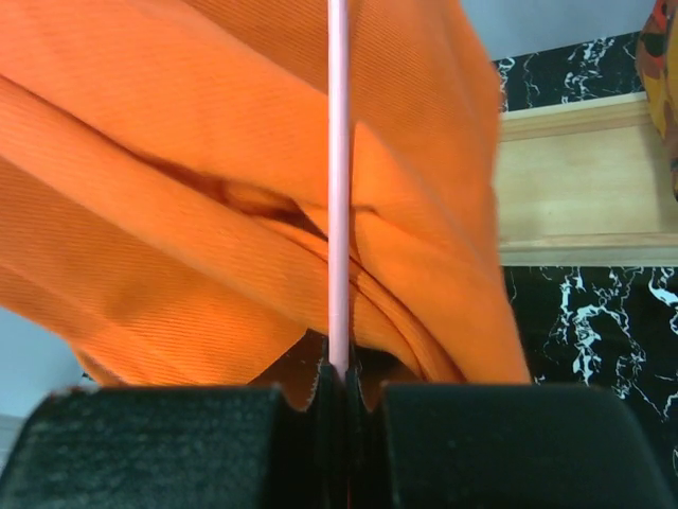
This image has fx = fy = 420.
the spot at pixel (324, 329) range from camera: 107 millimeters
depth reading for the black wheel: Not in the image
pixel of the black marbled table: (599, 329)
range to the pale wooden board: 566 millimeters
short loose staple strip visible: No
